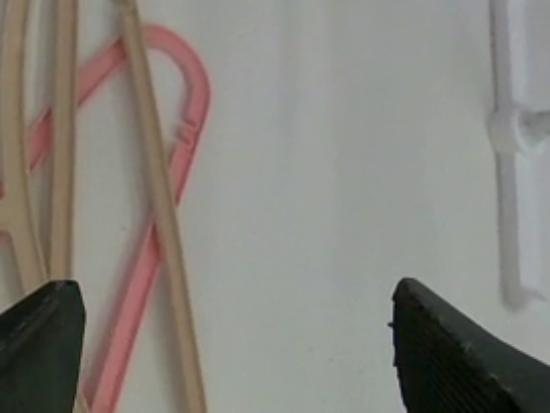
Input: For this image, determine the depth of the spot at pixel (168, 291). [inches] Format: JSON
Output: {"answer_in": 19.3}
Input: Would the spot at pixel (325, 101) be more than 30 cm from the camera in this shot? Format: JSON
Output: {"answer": true}
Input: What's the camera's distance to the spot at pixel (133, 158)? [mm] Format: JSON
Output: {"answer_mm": 501}
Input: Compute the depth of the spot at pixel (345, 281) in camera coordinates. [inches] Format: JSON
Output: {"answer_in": 23.9}
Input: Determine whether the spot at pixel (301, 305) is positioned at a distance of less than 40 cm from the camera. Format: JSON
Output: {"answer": false}
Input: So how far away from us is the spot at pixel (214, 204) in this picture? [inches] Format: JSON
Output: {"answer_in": 21.2}
